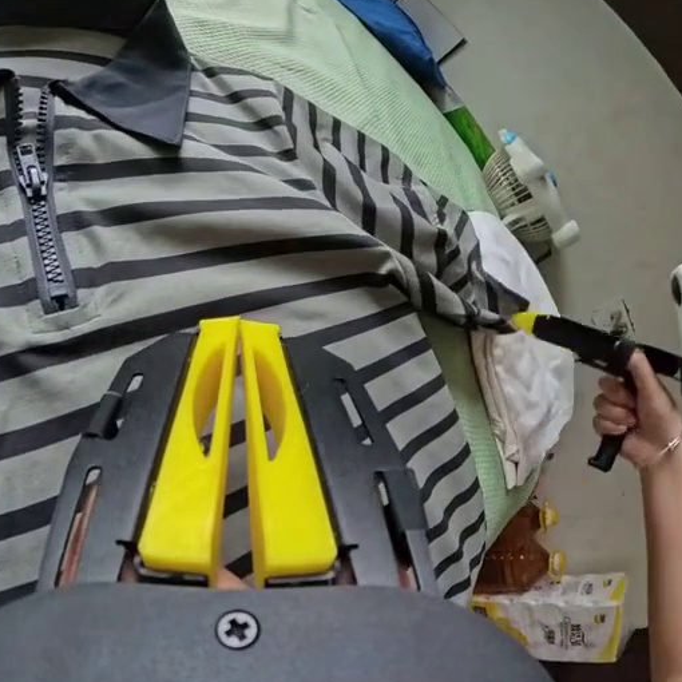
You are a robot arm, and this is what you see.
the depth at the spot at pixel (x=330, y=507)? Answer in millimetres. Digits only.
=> 74
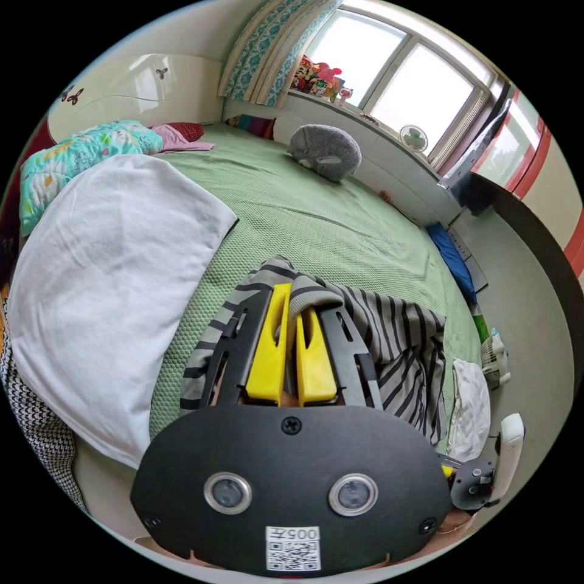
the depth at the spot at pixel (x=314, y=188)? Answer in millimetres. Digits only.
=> 679
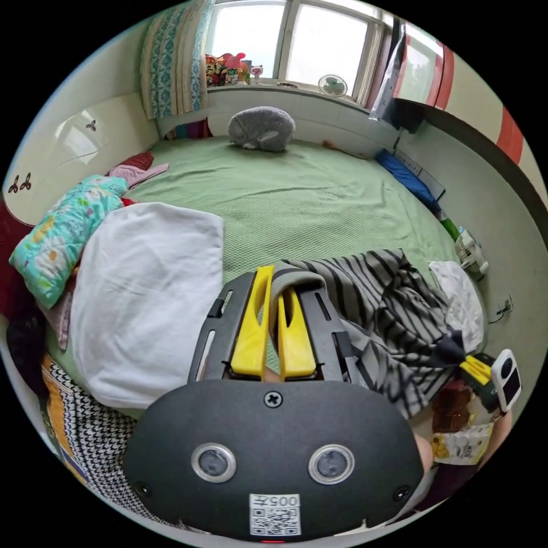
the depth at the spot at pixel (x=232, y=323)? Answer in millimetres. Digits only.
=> 80
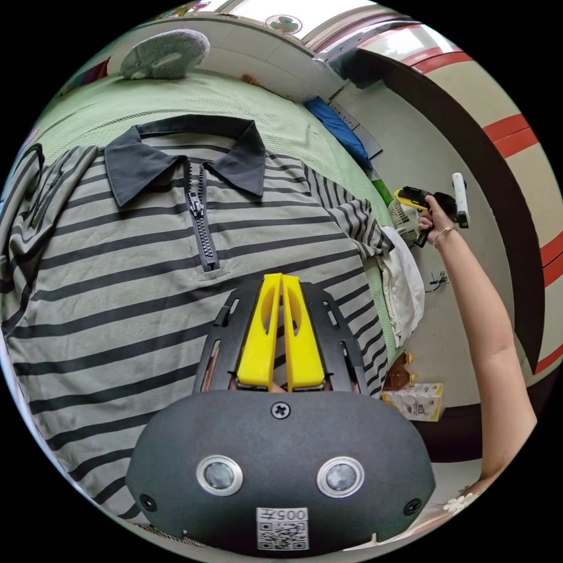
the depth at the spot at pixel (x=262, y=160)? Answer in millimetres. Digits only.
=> 247
